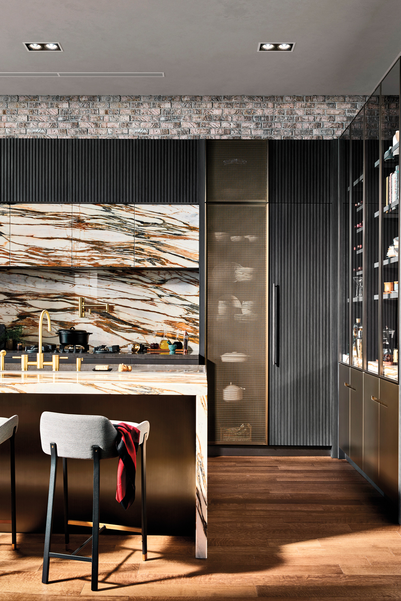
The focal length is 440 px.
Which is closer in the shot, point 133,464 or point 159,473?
point 133,464

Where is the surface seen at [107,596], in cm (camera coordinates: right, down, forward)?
(-42, 133, 198)

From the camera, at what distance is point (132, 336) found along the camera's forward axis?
15.1 ft

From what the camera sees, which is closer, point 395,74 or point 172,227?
point 395,74

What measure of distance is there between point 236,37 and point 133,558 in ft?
11.8

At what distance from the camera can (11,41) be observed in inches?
139

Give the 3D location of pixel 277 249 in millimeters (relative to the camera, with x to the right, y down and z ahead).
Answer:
(711, -471, 4066)

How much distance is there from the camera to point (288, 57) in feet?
12.0

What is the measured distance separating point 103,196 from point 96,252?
1.76 ft

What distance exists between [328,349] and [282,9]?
2.72 m

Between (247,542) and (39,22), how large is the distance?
3781 millimetres

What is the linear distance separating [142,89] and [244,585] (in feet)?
13.6

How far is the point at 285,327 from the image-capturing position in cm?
405

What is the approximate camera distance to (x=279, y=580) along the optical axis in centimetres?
211

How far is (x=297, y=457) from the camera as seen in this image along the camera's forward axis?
4008 mm

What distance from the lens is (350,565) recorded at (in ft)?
7.35

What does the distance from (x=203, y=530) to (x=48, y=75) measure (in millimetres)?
3930

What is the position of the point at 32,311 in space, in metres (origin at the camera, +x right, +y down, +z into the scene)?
(-1.75, 0.12, 4.59)

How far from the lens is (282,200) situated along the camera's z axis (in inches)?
161

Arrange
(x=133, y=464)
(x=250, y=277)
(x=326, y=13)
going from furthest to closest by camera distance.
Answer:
1. (x=250, y=277)
2. (x=326, y=13)
3. (x=133, y=464)

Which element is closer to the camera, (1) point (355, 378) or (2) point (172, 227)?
(1) point (355, 378)

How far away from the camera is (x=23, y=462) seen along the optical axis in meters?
2.55

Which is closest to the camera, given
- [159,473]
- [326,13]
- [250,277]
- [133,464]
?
[133,464]
